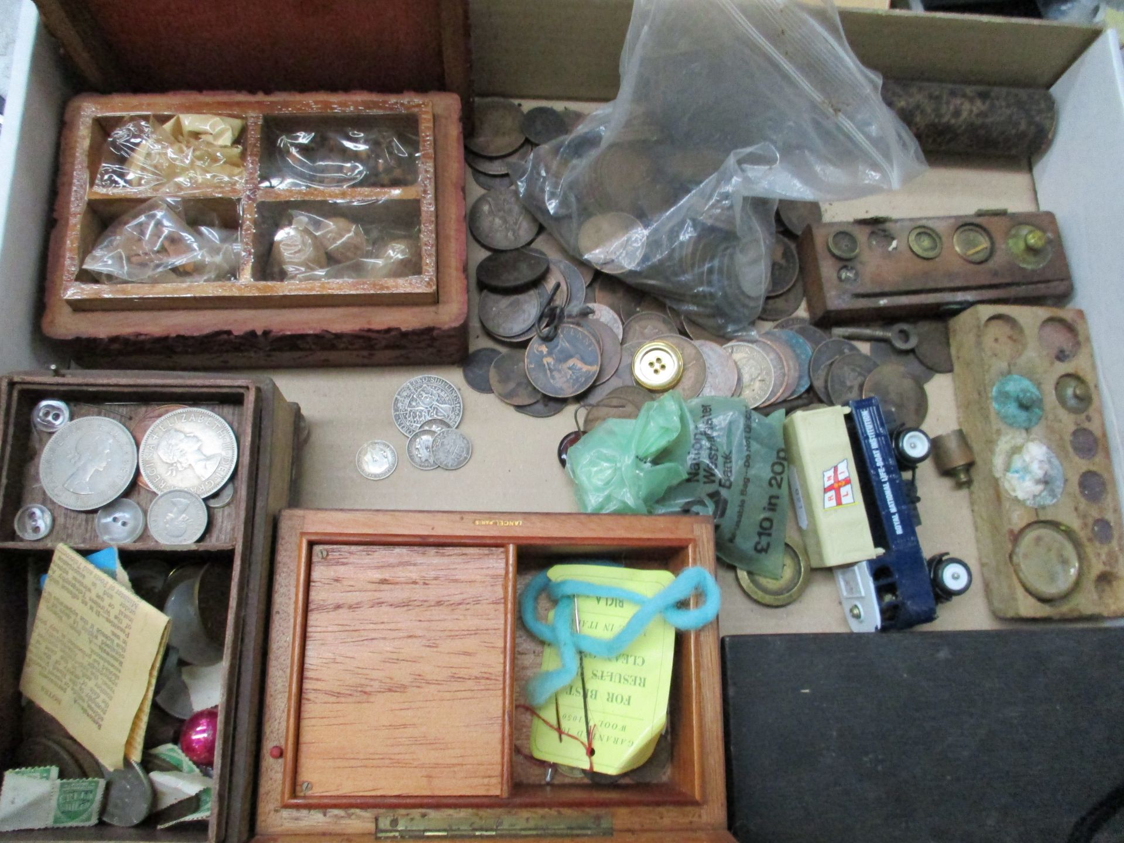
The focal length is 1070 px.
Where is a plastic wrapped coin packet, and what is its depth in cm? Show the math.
Location: (164, 247)
Edge pixels: (86, 255), (240, 245)
Size in the image = sqrt((240 - 86)^2 + (255 - 245)^2) = 154 px
True size: about 6.4 cm
Depth = focal length * true size / size in the image = 1070 * 6.4 / 154 = 44.5 cm
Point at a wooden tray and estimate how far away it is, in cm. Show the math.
Location: (255, 215)
Edge pixels: (50, 259), (464, 245)
Size in the image = sqrt((464 - 50)^2 + (259 - 245)^2) = 414 px
True size: about 16.9 cm
Depth = focal length * true size / size in the image = 1070 * 16.9 / 414 = 43.7 cm
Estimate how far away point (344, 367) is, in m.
0.471
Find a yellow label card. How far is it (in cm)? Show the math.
Location: (609, 680)
Edge pixels: (593, 768), (630, 568)
Size in the image = sqrt((630 - 593)^2 + (768 - 568)^2) = 203 px
True size: about 7.4 cm
Depth = focal length * true size / size in the image = 1070 * 7.4 / 203 = 39.0 cm
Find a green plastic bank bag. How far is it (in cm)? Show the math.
Location: (692, 473)
Edge pixels: (580, 439), (787, 500)
Size in the image = sqrt((787 - 580)^2 + (500 - 439)^2) = 216 px
True size: about 8.9 cm
Depth = focal length * true size / size in the image = 1070 * 8.9 / 216 = 44.1 cm
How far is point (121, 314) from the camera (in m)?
0.429
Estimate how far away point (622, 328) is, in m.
0.484
